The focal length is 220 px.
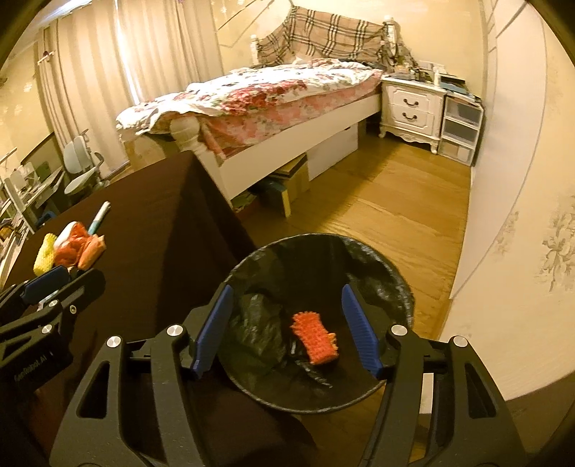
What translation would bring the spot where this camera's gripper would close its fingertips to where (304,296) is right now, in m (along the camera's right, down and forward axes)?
(0.026, 0.071, 0.231)

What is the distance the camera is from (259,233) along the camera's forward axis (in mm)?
1036

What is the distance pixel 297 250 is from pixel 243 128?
58.0 centimetres

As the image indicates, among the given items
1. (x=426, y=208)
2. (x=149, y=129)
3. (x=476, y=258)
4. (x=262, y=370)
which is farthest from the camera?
(x=426, y=208)

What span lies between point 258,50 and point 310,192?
2375mm

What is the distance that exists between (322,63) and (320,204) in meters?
1.14

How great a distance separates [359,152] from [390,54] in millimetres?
1072

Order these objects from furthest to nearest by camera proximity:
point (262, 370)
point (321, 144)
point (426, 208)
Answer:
point (321, 144), point (426, 208), point (262, 370)

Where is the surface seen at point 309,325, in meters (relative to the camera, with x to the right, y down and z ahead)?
(0.034, 0.147, 0.329)

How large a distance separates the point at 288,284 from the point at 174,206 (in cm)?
21.5

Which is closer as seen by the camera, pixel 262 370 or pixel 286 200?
pixel 262 370

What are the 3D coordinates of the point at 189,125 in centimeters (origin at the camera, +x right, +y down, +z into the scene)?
(-28.8, -31.3, 54.6)

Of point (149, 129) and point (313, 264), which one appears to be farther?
point (149, 129)

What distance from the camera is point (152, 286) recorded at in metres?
0.17

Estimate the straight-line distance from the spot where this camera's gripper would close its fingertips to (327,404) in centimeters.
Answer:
16.5

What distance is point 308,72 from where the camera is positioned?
103.8 centimetres

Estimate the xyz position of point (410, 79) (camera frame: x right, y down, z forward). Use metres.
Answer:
(1.000, -1.250, 1.275)

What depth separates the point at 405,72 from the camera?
1.31m

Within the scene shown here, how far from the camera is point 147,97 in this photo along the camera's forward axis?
196.1 centimetres

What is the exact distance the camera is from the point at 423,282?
2.394 ft

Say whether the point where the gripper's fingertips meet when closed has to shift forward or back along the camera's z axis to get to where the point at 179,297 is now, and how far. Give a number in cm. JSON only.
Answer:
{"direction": "forward", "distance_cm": 6.2}

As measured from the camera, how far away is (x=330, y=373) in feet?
0.87

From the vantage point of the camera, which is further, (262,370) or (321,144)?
(321,144)

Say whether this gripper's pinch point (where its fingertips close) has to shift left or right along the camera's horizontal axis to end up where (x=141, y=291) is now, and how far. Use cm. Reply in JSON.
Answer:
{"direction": "left", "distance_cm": 13.4}

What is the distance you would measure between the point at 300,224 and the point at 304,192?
246 mm

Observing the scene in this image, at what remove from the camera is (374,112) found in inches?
59.11

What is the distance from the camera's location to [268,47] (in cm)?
201.1
